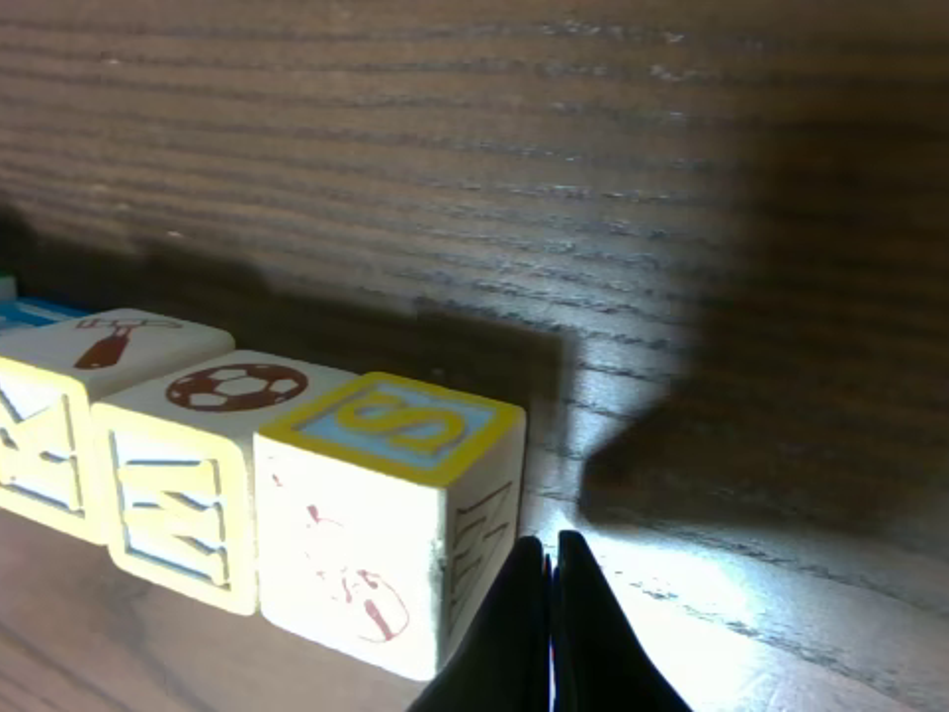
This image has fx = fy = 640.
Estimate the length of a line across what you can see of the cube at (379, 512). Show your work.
True size ≈ 4.0 cm
Edge pixels: (345, 651), (412, 380)
Size in pixels = √((412 - 345)² + (651 - 380)²) = 279 px
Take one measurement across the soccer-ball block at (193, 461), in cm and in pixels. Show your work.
True size ≈ 4.0 cm
Edge pixels: (145, 578), (240, 350)
Size in pixels = √((240 - 145)² + (578 - 350)²) = 247 px
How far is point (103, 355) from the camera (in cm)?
10.5
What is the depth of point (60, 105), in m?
0.121
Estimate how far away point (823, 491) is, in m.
0.091
